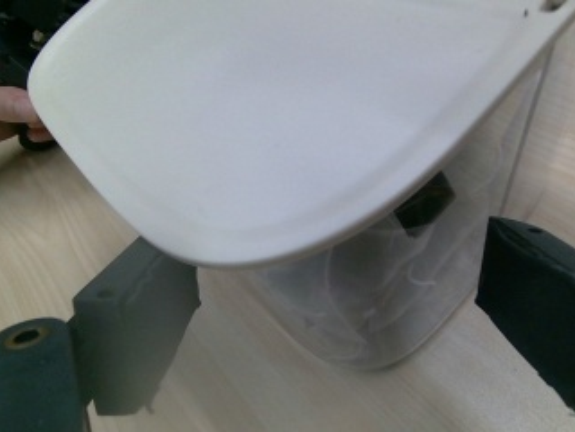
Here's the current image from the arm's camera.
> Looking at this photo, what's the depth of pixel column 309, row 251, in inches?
about 2.7in
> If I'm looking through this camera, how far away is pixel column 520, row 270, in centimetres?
about 8.0cm
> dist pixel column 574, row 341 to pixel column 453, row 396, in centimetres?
about 9.1cm
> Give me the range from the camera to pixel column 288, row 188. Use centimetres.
about 7.7cm
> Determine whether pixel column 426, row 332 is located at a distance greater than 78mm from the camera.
yes
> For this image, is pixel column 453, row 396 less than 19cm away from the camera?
yes
